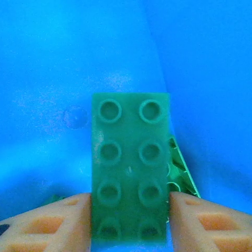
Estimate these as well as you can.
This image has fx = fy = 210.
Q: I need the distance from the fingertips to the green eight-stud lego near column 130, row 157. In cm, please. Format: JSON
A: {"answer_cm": 2.5}
